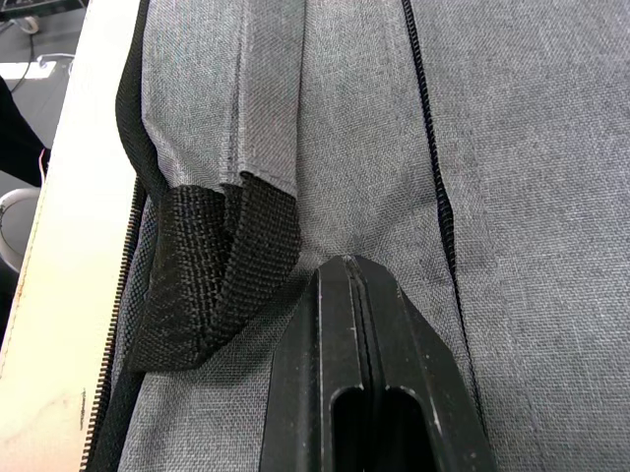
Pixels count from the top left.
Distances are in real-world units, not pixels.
The straight-line distance between point (x=76, y=248) and point (x=575, y=388) is 135 millimetres.
Of point (x=63, y=271) and point (x=540, y=284), the camera is closer to point (x=540, y=284).
The straight-line distance between point (x=356, y=333) and point (x=540, y=284) is 46 millimetres.
The 3D distance between point (x=145, y=275) and point (x=63, y=271) comes to 35 millimetres.
The scene depth at point (x=356, y=333) is 66 millimetres.
When point (x=575, y=388) and point (x=76, y=248) are compared by distance to the camera, the closer is point (x=575, y=388).
Point (x=145, y=275) sits 100 millimetres from the camera.
